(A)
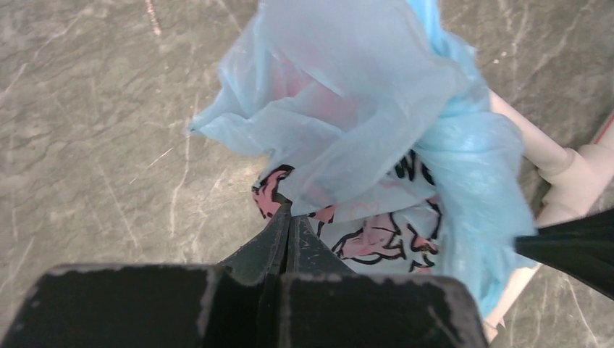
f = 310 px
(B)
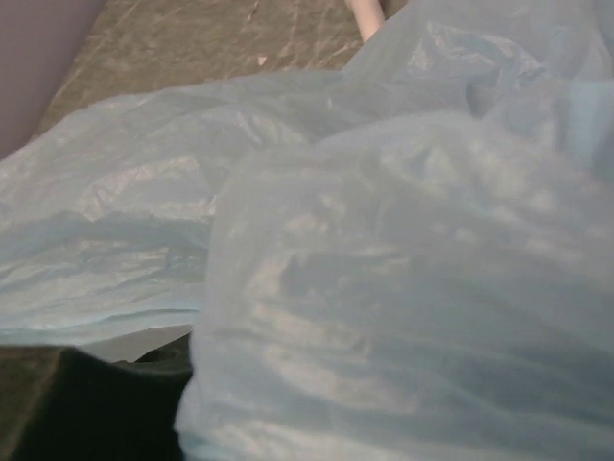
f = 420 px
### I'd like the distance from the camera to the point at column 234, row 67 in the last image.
Maybe 0.461 meters.

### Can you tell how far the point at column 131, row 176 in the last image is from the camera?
I'd say 0.132 meters.

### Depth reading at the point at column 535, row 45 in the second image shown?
The point at column 535, row 45 in the second image shown sits about 0.156 meters away.

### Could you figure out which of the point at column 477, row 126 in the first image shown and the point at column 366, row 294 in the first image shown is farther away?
The point at column 477, row 126 in the first image shown is the more distant one.

